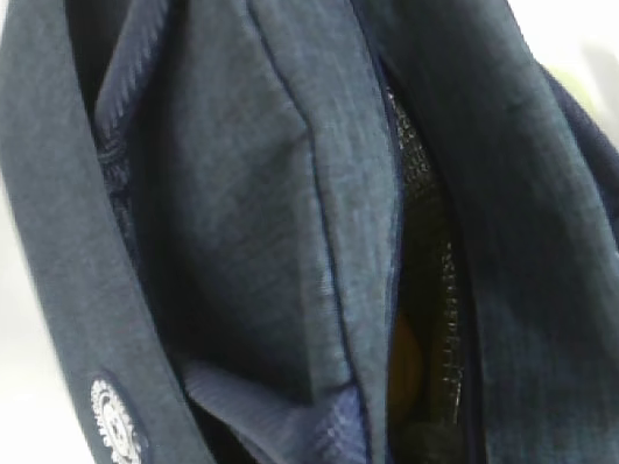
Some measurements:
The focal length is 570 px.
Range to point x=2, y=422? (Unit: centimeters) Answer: about 27.8 centimeters
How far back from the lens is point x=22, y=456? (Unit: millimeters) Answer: about 279 millimeters
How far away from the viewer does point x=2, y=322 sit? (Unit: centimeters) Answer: about 28.0 centimeters
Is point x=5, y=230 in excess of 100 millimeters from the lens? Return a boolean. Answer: true
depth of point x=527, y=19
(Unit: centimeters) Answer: about 37.6 centimeters
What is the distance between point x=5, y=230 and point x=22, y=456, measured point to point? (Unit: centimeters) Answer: about 10.7 centimeters
